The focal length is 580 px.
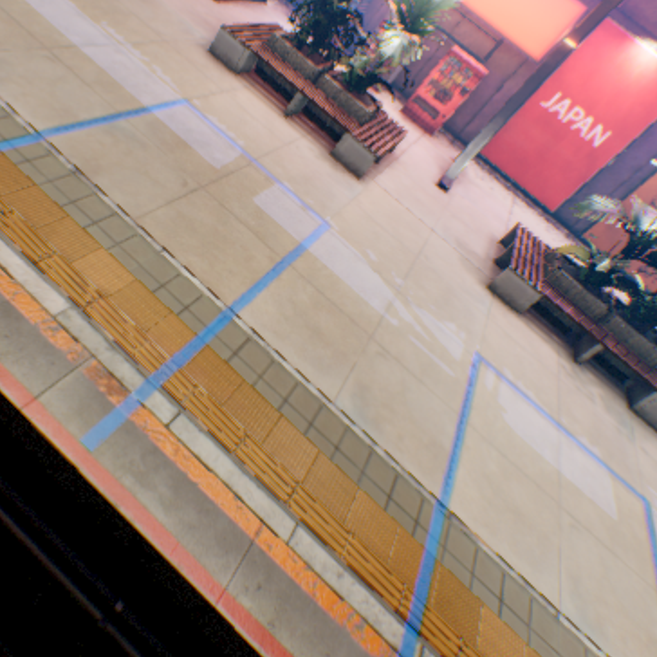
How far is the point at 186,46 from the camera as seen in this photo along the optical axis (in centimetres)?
1016

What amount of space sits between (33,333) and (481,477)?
520 centimetres

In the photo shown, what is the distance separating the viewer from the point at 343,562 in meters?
5.29

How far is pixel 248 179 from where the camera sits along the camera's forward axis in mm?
8353

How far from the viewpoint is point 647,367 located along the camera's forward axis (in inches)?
451

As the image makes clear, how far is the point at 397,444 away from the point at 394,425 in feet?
0.84

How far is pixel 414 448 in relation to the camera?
22.4 feet

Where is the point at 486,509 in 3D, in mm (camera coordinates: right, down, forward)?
(1651, 1915, 6941)

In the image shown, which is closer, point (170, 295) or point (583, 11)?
point (170, 295)

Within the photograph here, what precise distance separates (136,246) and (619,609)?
21.7ft

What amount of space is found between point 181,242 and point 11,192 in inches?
75.1

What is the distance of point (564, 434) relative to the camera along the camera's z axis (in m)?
9.21

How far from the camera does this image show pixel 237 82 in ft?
34.4

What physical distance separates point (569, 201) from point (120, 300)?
14.5m

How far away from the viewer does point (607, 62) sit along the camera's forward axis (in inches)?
576

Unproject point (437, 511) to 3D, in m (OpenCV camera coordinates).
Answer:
(1.06, 1.82, 6.46)

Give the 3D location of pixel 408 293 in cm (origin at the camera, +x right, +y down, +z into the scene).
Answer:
(117, -59, 912)

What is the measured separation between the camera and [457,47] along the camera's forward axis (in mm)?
15435

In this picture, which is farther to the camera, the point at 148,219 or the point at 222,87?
the point at 222,87

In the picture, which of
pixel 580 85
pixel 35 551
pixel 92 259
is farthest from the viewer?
pixel 580 85

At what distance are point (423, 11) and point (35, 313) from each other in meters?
9.29

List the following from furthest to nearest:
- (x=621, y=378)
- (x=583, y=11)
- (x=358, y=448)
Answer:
(x=583, y=11)
(x=621, y=378)
(x=358, y=448)

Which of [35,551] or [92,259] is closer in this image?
[35,551]
